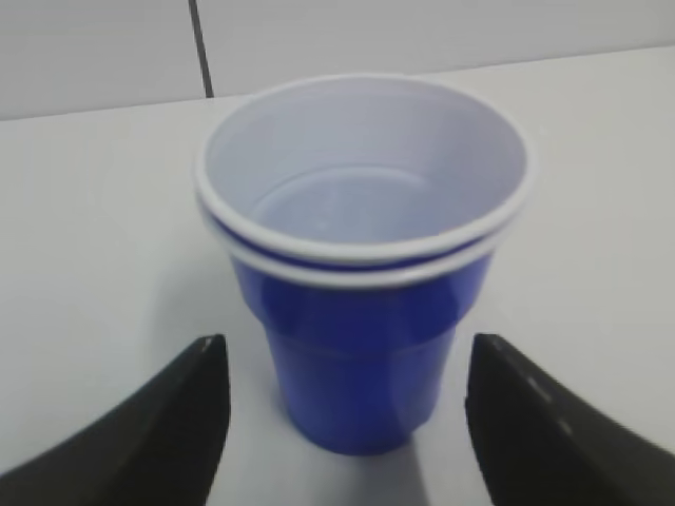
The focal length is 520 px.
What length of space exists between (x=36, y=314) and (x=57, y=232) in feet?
0.168

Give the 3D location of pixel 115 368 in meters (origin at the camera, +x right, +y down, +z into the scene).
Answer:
(-0.075, 0.045, 0.176)

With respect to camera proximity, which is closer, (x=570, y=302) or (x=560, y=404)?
(x=560, y=404)

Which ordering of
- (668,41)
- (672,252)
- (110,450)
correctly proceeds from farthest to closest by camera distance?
1. (668,41)
2. (672,252)
3. (110,450)

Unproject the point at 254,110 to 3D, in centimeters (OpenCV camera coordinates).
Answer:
(-2.2, -3.3, 13.5)

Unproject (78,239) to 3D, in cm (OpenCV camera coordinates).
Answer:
(-11.5, 0.2, 23.1)

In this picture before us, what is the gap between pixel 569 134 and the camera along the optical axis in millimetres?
287

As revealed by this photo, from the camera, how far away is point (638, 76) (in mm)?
342

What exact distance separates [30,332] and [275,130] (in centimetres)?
12.5

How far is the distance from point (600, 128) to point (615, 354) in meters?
0.164

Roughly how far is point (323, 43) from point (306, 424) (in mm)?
261

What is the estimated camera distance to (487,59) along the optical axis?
36.7 cm

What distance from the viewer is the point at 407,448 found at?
5.92 inches

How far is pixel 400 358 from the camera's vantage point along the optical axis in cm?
12.1

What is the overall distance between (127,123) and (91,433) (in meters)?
0.274

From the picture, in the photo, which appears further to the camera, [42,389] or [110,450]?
[42,389]

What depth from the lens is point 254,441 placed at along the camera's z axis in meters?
0.154

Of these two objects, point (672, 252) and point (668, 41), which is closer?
point (672, 252)

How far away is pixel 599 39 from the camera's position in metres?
0.376

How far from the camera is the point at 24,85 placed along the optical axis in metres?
0.319

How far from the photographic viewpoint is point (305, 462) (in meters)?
0.148

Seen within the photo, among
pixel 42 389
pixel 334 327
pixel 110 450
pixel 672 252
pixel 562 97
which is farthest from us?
pixel 562 97

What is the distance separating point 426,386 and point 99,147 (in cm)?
24.0
